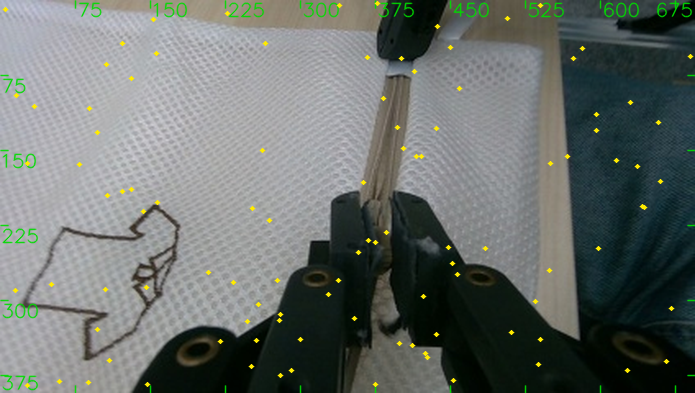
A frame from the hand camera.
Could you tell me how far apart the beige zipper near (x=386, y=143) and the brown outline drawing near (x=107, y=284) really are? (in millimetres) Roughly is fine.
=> 136
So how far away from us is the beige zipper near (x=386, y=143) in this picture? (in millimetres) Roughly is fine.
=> 168
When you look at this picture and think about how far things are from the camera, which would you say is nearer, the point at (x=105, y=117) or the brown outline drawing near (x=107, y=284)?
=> brown outline drawing near (x=107, y=284)
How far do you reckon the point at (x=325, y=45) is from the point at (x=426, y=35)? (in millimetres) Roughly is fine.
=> 58
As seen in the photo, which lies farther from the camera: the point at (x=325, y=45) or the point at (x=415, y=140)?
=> point at (x=325, y=45)
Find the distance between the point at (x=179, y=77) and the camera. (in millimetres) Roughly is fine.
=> 199
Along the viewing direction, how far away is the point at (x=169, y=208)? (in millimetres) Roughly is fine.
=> 164
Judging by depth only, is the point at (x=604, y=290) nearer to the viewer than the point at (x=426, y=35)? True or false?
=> False.
